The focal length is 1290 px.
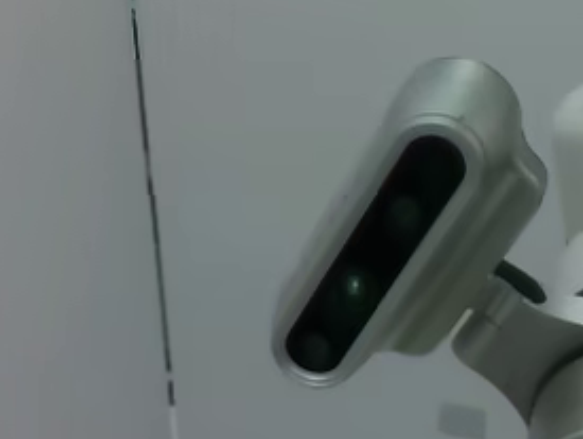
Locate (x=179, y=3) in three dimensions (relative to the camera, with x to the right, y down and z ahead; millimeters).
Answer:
(-81, -156, 922)

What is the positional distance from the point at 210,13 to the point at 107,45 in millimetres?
83

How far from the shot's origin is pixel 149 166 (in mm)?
923

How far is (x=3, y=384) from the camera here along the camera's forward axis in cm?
69.2

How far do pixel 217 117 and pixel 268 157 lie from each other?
0.05 meters

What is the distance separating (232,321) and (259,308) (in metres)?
0.02

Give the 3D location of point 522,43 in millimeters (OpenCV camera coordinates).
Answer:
(152, -117, 859)

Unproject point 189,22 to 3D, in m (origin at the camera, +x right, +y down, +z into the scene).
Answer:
(-0.073, -0.142, 0.920)

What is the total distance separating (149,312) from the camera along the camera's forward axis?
2.938 feet

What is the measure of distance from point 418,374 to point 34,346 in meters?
0.27

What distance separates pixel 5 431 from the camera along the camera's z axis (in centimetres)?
68.9

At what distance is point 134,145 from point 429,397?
26.6 cm

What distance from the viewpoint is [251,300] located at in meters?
0.90

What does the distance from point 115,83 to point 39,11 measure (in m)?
0.11

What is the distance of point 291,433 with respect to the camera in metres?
0.89

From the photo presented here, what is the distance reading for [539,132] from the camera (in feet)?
2.79

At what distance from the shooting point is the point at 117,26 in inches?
35.42

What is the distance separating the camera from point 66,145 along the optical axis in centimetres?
80.1
